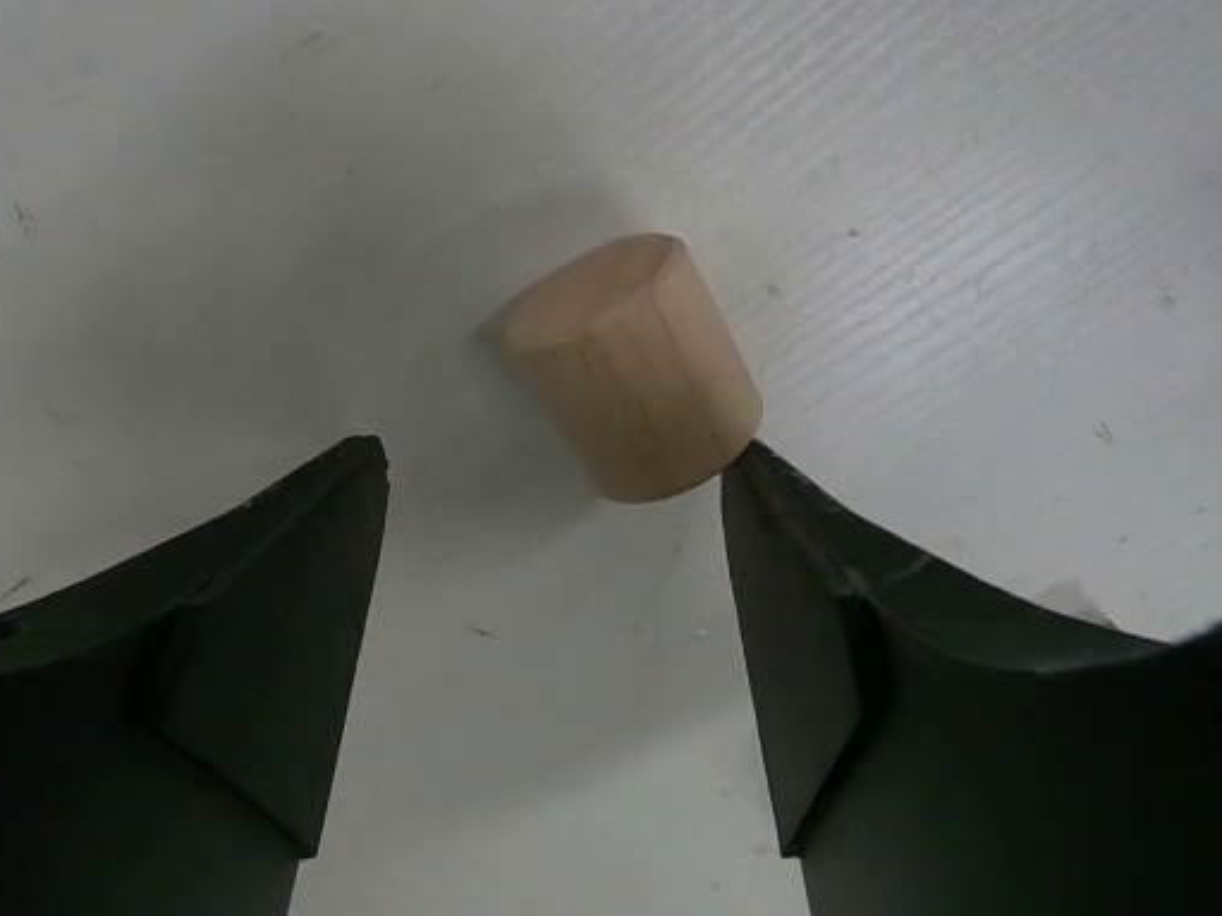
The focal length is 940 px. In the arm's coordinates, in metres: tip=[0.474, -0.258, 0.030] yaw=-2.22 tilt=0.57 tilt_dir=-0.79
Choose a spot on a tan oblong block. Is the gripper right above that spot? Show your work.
Tan oblong block: at (620, 340)
Spot straight below the gripper: (543, 436)
Gap right in the image ≈ 0.009 m
Gap up in the image ≈ 0.026 m
Image right, in the arm's axes = (cos(yaw), sin(yaw)) = (cos(-2.22), sin(-2.22)) = (-0.605, -0.797)
Image up, in the arm's axes = (-sin(yaw), cos(yaw)) = (0.797, -0.605)
Move = gap right * image right + gap up * image up = 0.009 * (-0.605, -0.797) + 0.026 * (0.797, -0.605) = (0.015, -0.023) m
New position = tip + move = (0.474, -0.258) + (0.015, -0.023) = (0.489, -0.281) m
Length of the move = sqrt(0.015^2 + (-0.023)^2) = 0.027 m
Lined up (within 0.02 m)? 0.027 >= 0.02, so no
